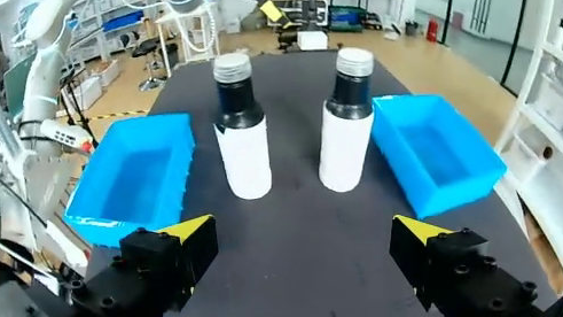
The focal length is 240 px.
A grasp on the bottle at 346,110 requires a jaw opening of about 6 cm.
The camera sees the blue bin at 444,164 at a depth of 40 cm.
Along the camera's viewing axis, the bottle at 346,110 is 28 cm out.
